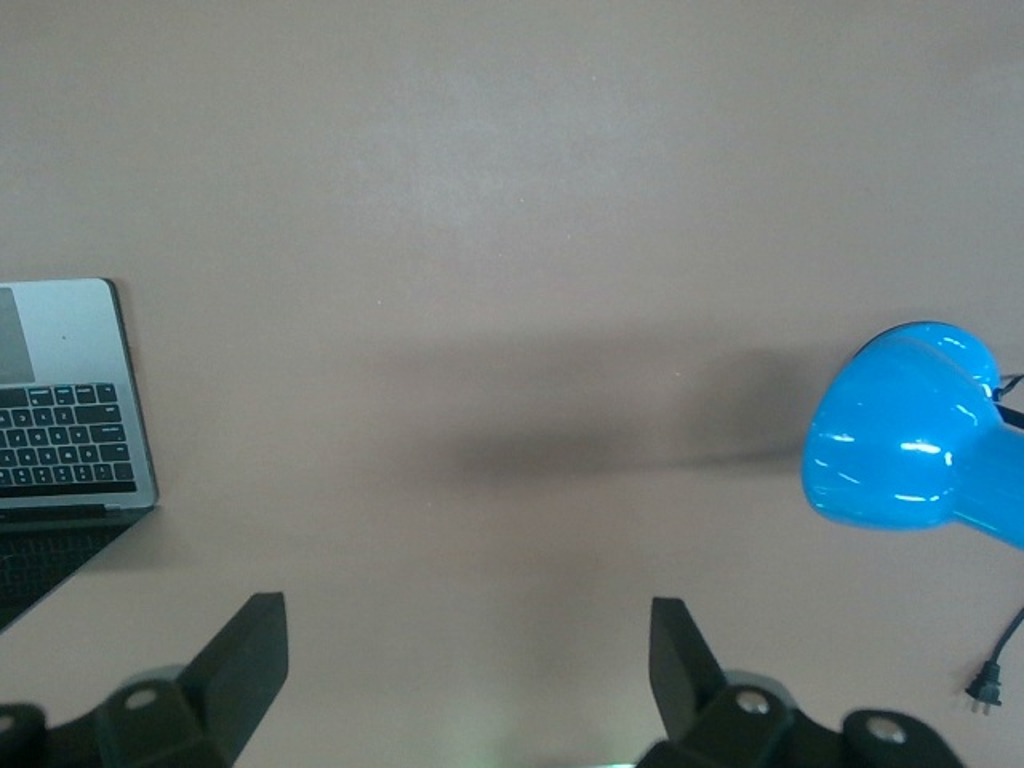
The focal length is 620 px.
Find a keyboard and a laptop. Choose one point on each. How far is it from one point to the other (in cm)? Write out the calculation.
Keyboard: pixel (61, 432), depth ≈ 55.6 cm
Laptop: pixel (76, 464), depth ≈ 56.4 cm
Gap across the image ≈ 3.1 cm
Depth gap = 56.4 − 55.6 = 0.8 cm
Total distance = √(gap across the image² + depth gap²) = √(3.1² + 0.8²) = 3.2 cm
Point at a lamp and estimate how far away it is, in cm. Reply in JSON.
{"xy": [912, 447], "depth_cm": 30.9}
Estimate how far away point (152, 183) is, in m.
0.512
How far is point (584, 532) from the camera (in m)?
0.587
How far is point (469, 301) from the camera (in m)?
0.535
